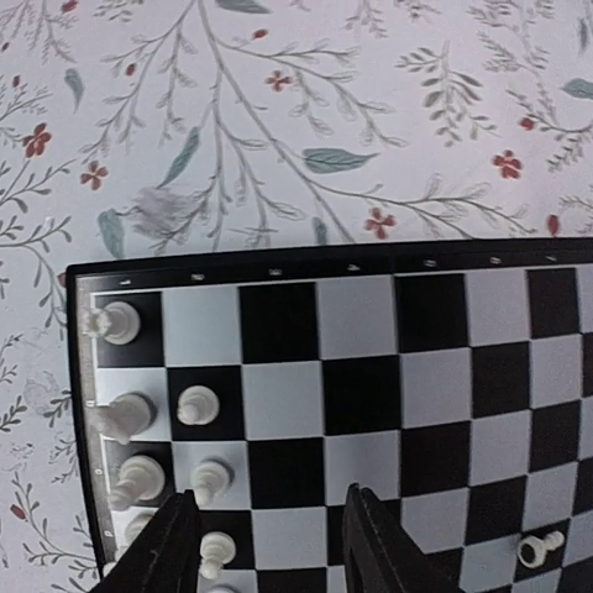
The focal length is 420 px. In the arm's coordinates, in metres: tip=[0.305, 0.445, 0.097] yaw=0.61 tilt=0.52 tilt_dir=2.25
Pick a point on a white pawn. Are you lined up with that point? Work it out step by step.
White pawn: at (142, 478)
Spot straight below the gripper: (276, 436)
Gap right in the picture ~ -0.054 m
Gap up in the picture ~ -0.016 m
Picture right, in the arm's axes = (cos(yaw), sin(yaw)) = (cos(0.61), sin(0.61)) = (0.820, 0.573)
Picture up, in the arm's axes = (-sin(yaw), cos(yaw)) = (-0.573, 0.820)
Move = gap right * picture right + gap up * picture up = -0.054 * (0.820, 0.573) + (-0.016) * (-0.573, 0.820) = (-0.035, -0.044) m
Goal = tip + move = (0.305, 0.445) + (-0.035, -0.044) = (0.270, 0.401) m
Distance to move = sqrt((-0.035)**2 + (-0.044)**2) = 0.056 m
Lined up (within 0.02 m)? 0.056 >= 0.02, so no
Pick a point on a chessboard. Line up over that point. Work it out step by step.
Chessboard: at (455, 377)
Spot straight below the gripper: (276, 436)
Gap right in the picture ~ 0.076 m
Gap up in the picture ~ 0.021 m
Picture right, in the arm's axes = (cos(yaw), sin(yaw)) = (cos(0.61), sin(0.61)) = (0.820, 0.573)
Picture up, in the arm's axes = (-sin(yaw), cos(yaw)) = (-0.573, 0.820)
Move = gap right * picture right + gap up * picture up = 0.076 * (0.820, 0.573) + 0.021 * (-0.573, 0.820) = (0.050, 0.061) m
Goal = tip + move = (0.305, 0.445) + (0.050, 0.061) = (0.355, 0.506) m
Distance to move = sqrt(0.050**2 + 0.061**2) = 0.079 m
Lined up already (within 0.02 m)? 0.079 >= 0.02, so no
